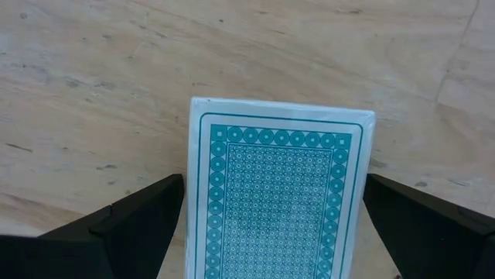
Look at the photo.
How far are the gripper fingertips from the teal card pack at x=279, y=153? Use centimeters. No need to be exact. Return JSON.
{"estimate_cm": 2}
